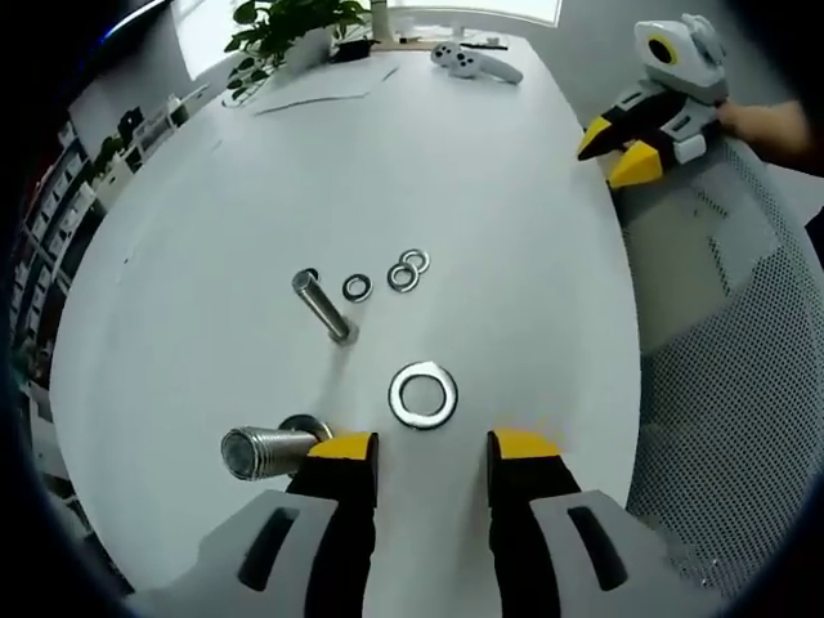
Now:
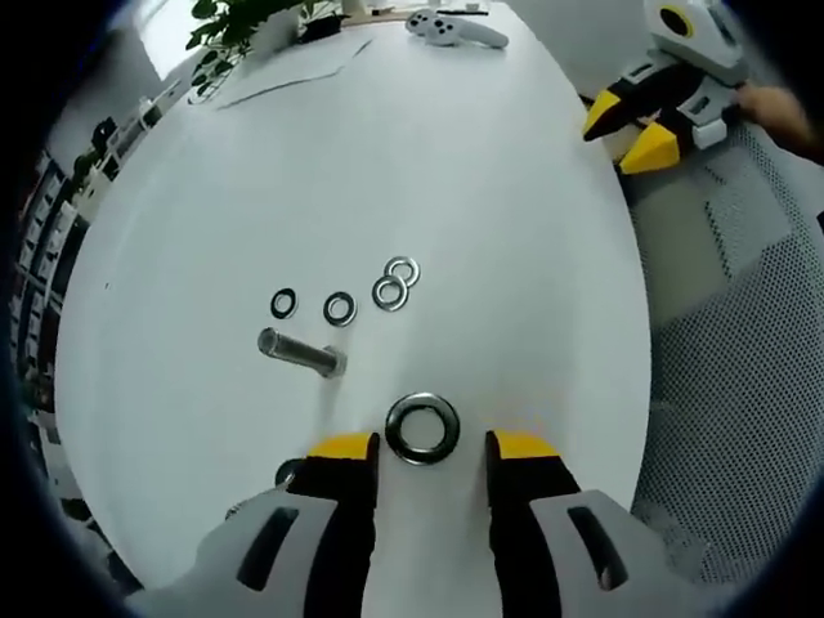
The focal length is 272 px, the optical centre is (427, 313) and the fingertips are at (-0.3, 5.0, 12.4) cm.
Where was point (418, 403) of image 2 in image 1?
[421, 372]
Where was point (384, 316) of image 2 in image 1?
[396, 296]
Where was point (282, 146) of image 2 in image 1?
[312, 152]
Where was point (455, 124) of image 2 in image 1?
[469, 147]
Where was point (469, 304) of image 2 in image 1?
[472, 292]
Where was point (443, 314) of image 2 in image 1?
[449, 299]
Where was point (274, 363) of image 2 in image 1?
[294, 321]
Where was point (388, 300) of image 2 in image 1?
[400, 283]
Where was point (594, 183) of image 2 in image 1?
[589, 202]
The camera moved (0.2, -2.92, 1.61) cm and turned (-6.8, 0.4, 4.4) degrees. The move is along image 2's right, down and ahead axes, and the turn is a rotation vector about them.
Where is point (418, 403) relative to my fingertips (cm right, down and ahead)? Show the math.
In image 1: (421, 372)
Lens distortion: small
With the camera's turn undone = (421, 372) rotated by (6.8, -0.4, -4.4) degrees = (422, 339)
Disparity in y = 339 − 403 = -64 px
Pixels from centre = 339 − 313 = 26 px
Depth = (focal length × move down − pixels from centre × move ahead) / disparity = (272 × (-2.92) − 26 × 1.61) / (-64) = (-794.24 − 41.86) / (-64) = -836.1 / (-64) = 13.1 cm
Right of the camera ≈ -0.4 cm
Down from the camera ≈ 4.5 cm
Offset = (right, down, depth) − fingertips = (-0.4, 4.5, 13.1) − (-0.3, 5.0, 12.4) = (-0.1, -0.5, 0.7) cm
Between the fingers? maybe
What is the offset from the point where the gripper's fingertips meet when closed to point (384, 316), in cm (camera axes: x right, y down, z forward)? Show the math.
In image 1: (396, 296)
Lens distortion: small
With the camera's turn undone = (396, 296) rotated by (6.8, -0.4, -4.4) degrees = (391, 266)
Disparity in y = 266 − 316 = -50 px
Pixels from centre = 266 − 313 = -47 px
Depth = (focal length × move down − pixels from centre × move ahead) / disparity = (272 × (-2.92) − (-47) × 1.61) / (-50) = (-794.24 − (-75.67)) / (-50) = -718.57 / (-50) = 14.4 cm
Right of the camera = (x − centre x) × depth / focal length = (384 − 427) × 14.4 / 272 = -2.3 cm
Down from the camera = (y − centre y) × depth / focal length = (316 − 313) × 14.4 / 272 = 0.2 cm
Offset = (right, down, depth) − fingertips = (-2.3, 0.2, 14.4) − (-0.3, 5.0, 12.4) = (-2.0, -4.8, 2.0) cm
Between the fingers? no
